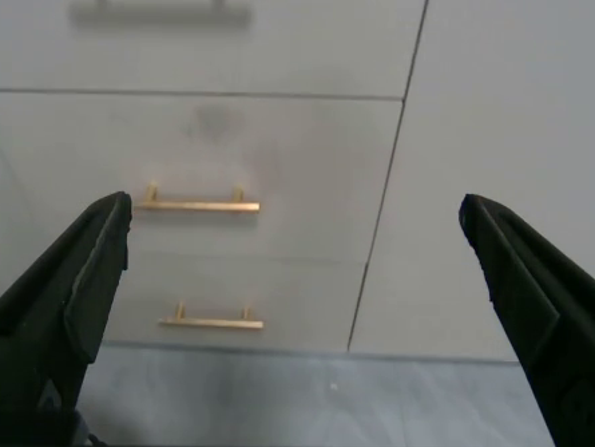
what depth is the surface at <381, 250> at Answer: approximately 58.4 centimetres
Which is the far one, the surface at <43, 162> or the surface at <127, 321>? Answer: the surface at <127, 321>
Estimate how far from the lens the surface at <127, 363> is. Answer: approximately 77.3 centimetres
